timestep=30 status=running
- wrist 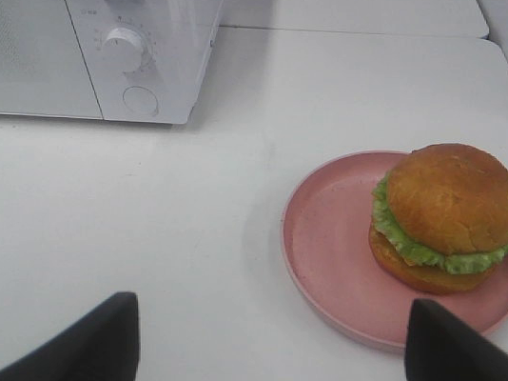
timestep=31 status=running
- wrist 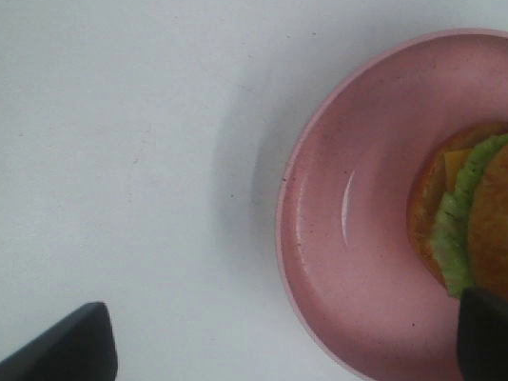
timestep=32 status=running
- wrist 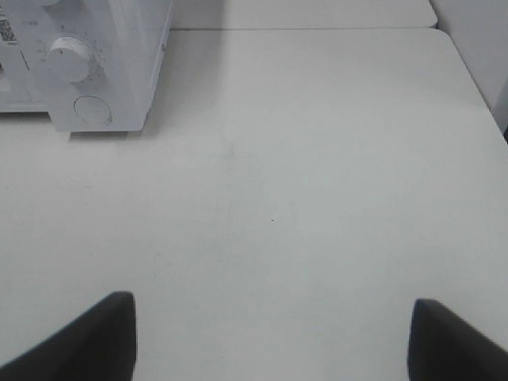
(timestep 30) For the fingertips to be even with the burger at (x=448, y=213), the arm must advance 209 mm.
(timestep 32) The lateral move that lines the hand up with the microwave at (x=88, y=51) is 163 mm to the left.
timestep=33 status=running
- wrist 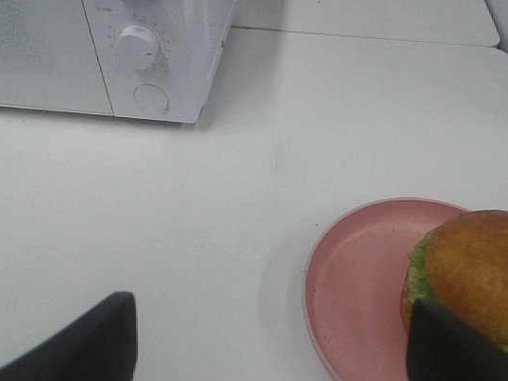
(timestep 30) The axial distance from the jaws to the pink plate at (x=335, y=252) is 271 mm.
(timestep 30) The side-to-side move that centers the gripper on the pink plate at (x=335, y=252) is 55 mm to the right.
